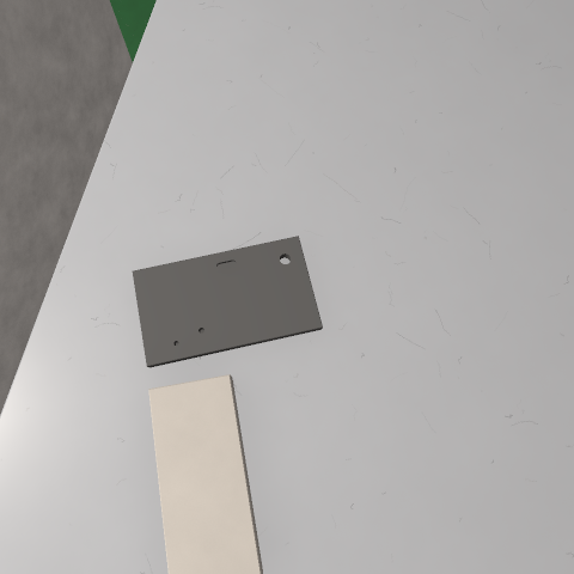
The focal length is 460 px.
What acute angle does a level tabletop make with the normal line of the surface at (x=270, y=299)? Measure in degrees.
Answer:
90
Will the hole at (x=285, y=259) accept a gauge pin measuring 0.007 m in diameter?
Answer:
yes
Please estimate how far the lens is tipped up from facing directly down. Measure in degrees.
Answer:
16
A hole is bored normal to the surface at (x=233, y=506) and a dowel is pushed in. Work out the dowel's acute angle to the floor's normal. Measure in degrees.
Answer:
0
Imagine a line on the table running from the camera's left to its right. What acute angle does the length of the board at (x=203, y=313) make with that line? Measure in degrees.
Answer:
13
